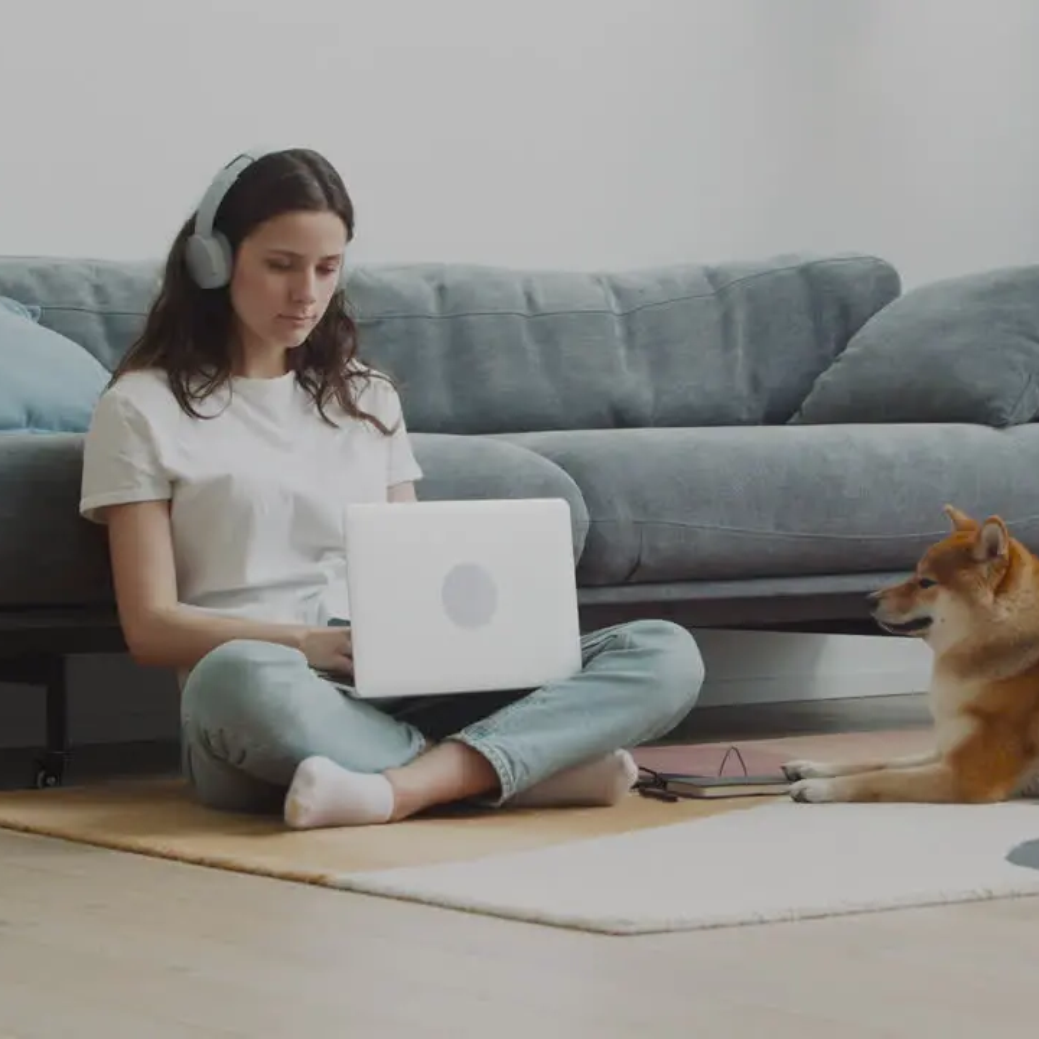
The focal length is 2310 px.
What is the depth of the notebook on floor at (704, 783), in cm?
310.5
